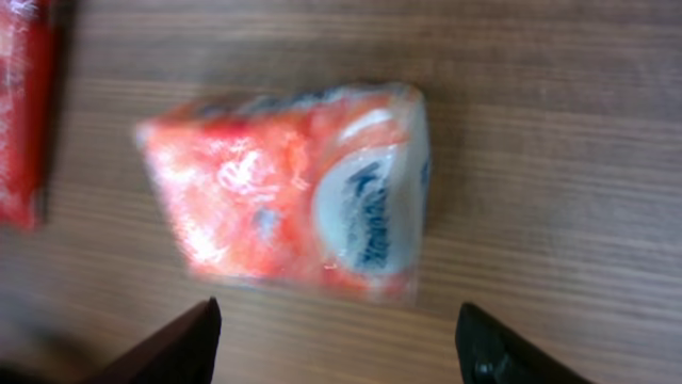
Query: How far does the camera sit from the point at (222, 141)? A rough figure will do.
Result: 8 centimetres.
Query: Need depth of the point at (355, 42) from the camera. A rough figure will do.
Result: 9 centimetres.
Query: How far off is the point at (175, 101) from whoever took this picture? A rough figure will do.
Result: 11 centimetres.
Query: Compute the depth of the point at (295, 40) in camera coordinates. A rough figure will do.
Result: 9 centimetres.
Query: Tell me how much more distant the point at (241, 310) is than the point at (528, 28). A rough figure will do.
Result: 8 centimetres.
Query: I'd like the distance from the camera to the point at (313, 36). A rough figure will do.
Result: 9 centimetres.
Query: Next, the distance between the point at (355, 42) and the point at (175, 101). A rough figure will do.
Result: 6 centimetres.
